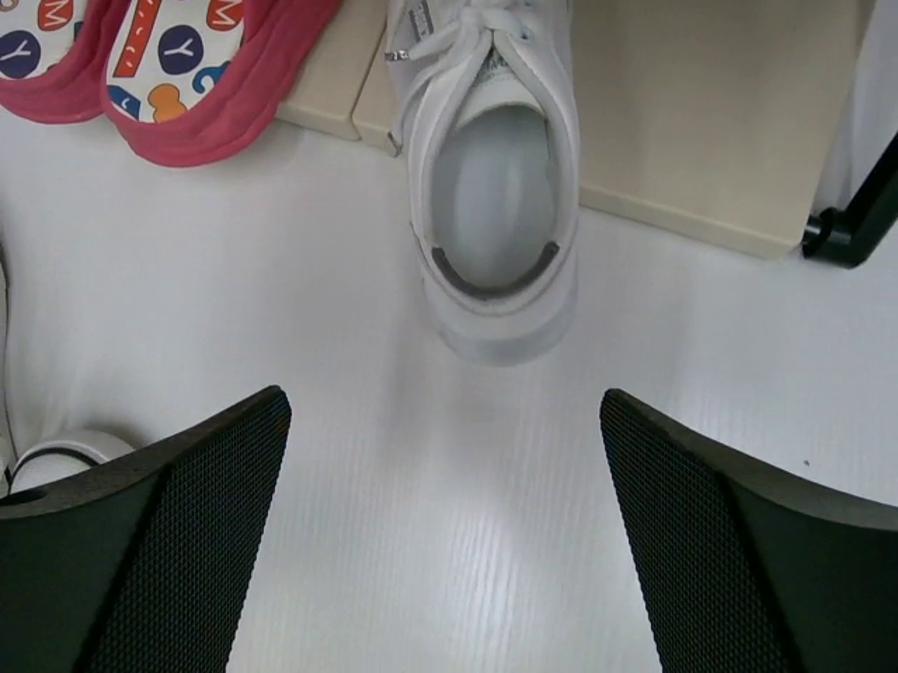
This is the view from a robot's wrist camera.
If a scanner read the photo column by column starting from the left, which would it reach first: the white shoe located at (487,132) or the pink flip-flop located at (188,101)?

the pink flip-flop

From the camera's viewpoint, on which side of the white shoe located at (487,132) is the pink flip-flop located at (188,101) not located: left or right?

right

